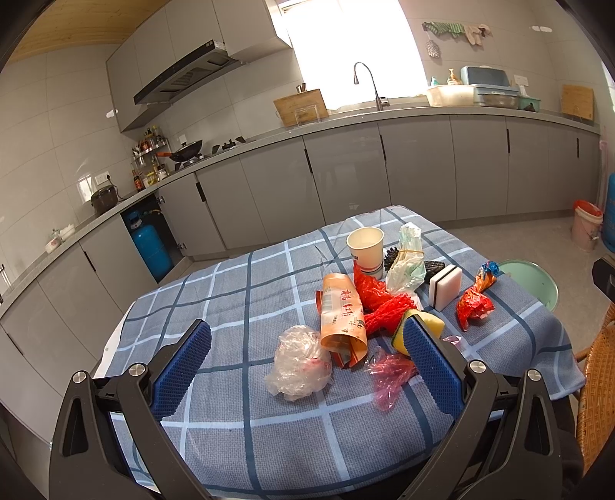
For this photo, is the point at (288,109) or the point at (292,403) closer to the camera?
=> The point at (292,403)
distance from camera to the point at (225,250) (metres)? Round it.
=> 1.8 meters
depth of the point at (181,78)
Measure in metres. Round it.
=> 1.4 meters
